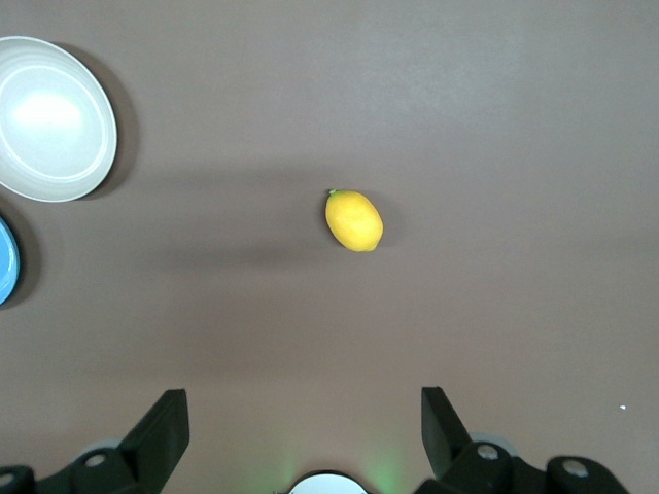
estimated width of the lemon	7 cm.
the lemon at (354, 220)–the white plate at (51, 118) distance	42 cm.
